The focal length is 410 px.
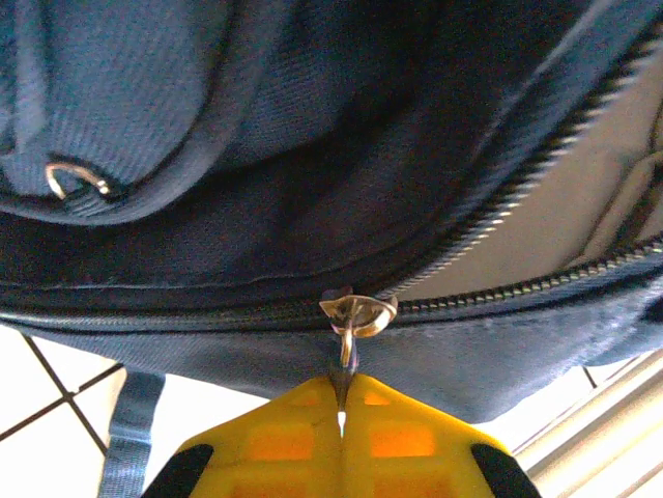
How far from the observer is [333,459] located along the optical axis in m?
0.061

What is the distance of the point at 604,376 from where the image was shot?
30.4cm

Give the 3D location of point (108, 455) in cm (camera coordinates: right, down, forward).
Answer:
(-13.2, 12.2, 24.3)

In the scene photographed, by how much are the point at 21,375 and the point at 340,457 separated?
0.835 feet

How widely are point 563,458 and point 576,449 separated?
1.2 centimetres

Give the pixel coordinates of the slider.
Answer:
(359,312)

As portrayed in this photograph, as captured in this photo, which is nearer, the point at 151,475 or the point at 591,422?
the point at 151,475

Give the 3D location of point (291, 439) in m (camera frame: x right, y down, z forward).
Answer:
(-0.007, 0.033, 0.072)

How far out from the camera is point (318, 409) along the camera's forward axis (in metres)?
0.076

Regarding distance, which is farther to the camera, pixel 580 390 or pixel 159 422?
pixel 580 390

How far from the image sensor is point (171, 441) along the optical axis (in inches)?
9.85

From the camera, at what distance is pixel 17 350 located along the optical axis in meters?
0.235

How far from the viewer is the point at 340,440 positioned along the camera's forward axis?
6.6cm

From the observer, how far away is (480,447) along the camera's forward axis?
0.063 m

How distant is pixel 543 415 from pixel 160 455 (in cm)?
26.4

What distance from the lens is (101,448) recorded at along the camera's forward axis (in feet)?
0.798

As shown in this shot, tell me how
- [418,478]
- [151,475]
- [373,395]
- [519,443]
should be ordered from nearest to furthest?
[418,478], [373,395], [151,475], [519,443]
